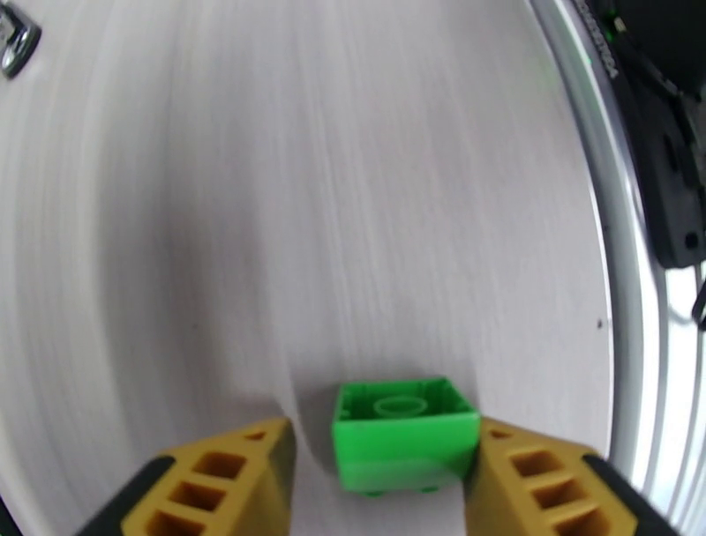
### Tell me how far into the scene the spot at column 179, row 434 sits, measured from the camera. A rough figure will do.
About 10 cm

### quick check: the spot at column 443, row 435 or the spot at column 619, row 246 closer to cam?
The spot at column 443, row 435

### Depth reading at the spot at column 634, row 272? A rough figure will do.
About 10 cm

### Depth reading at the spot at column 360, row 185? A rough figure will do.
About 10 cm

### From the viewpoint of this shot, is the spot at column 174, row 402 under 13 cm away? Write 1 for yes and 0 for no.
1

